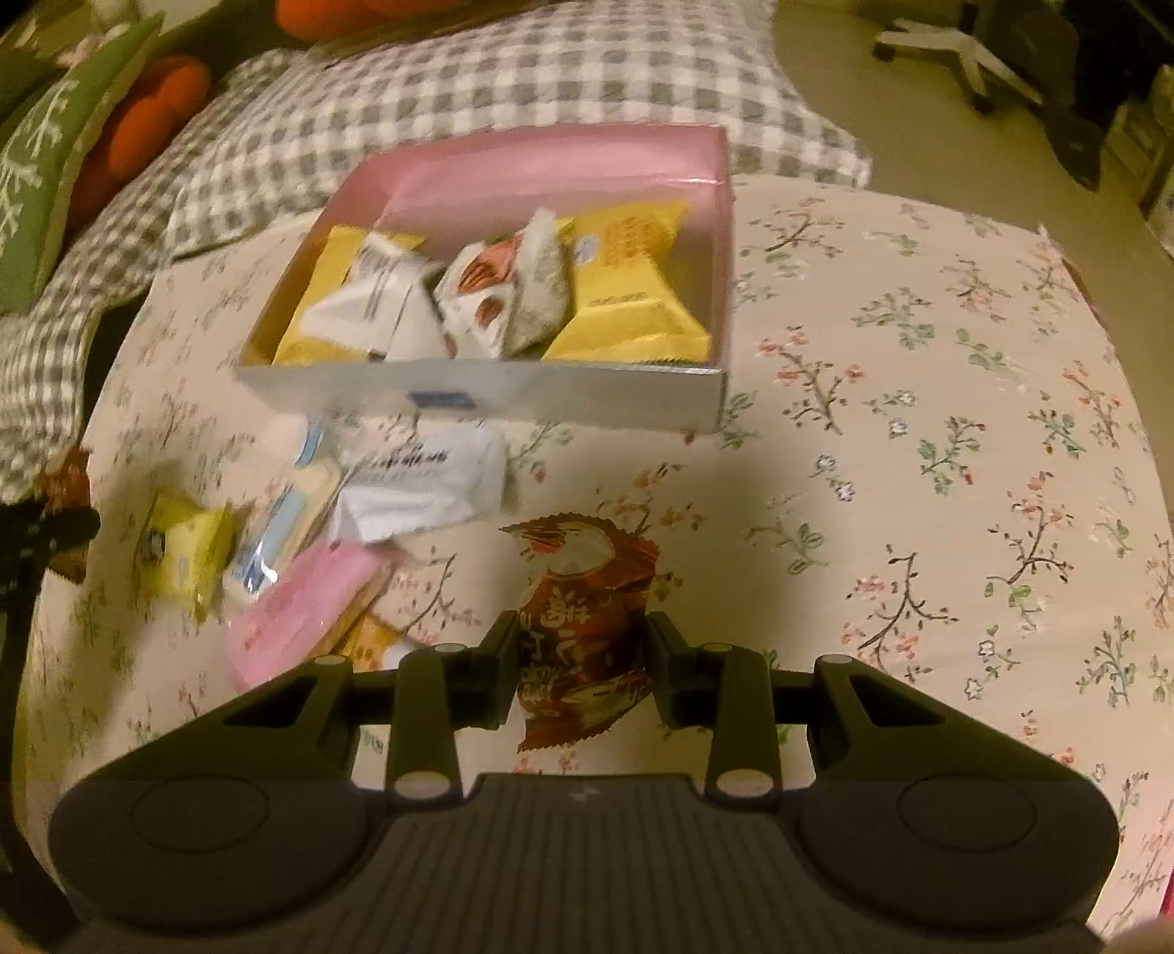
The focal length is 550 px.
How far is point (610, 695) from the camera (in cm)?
12.7
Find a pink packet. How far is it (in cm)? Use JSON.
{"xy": [307, 610], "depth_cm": 20.0}
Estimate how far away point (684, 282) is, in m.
0.271
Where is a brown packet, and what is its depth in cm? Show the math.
Position in the image: (593, 571)
Edges: (578, 514), (594, 734)
Span in the image = sqrt((594 - 578)^2 + (734 - 514)^2) = 221 px
Actual span ≈ 5.6 cm
Depth = focal length * actual span / span in the image = 550 * 5.6 / 221 = 13.9 cm
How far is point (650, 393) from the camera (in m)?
0.214
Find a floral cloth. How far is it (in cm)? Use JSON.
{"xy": [927, 488], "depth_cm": 21.2}
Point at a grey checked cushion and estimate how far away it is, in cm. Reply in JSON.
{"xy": [577, 61], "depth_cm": 28.9}
